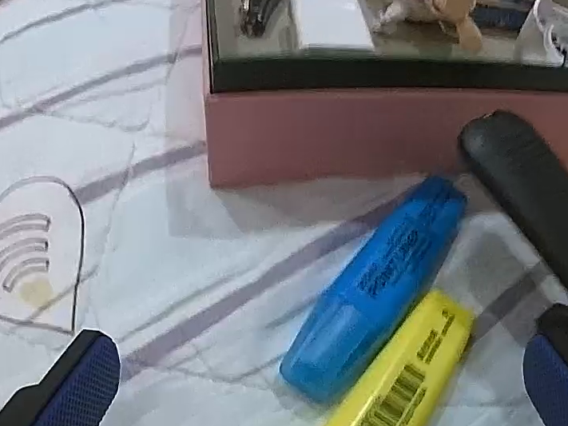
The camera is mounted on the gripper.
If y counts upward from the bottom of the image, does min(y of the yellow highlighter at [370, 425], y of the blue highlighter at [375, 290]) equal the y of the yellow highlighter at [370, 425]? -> Yes.
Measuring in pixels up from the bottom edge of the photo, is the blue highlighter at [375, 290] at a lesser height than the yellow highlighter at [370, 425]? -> No.
